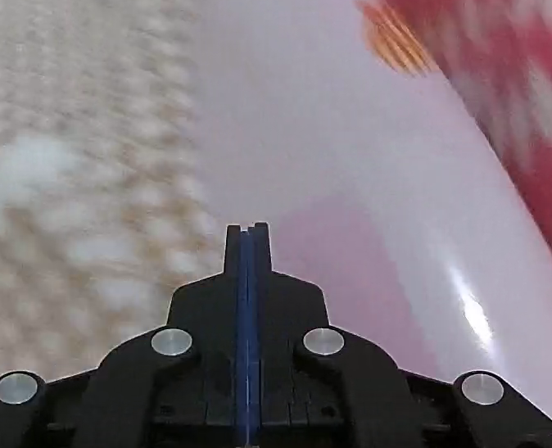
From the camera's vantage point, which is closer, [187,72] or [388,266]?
[388,266]

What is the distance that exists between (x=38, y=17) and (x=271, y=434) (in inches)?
8.78

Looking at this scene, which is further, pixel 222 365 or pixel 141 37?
pixel 141 37

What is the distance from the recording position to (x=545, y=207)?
138 millimetres

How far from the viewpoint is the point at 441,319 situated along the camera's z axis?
134 millimetres

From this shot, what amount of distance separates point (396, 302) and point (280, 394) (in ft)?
0.224

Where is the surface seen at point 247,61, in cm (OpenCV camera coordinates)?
(-1.0, -5.9, 17.7)

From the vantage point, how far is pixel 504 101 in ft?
0.493

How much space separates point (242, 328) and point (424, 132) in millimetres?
99

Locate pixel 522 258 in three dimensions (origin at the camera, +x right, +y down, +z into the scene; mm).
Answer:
(72, 13, 137)

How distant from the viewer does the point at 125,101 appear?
17.7cm

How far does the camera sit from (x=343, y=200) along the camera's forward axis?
15.2cm

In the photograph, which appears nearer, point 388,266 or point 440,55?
point 388,266

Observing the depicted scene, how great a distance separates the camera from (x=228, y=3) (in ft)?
0.617

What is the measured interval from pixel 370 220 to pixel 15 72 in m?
0.168

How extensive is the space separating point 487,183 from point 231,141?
0.278 ft

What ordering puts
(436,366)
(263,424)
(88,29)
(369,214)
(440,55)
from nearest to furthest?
(263,424) < (436,366) < (369,214) < (440,55) < (88,29)

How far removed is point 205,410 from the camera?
0.074m

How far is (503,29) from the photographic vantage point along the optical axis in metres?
0.150

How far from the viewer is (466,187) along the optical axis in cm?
14.9

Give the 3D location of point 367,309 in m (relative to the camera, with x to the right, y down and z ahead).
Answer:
(0.025, 0.024, 0.139)

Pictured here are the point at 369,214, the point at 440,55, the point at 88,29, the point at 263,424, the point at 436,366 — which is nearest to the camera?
the point at 263,424

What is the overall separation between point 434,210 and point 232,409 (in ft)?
0.312
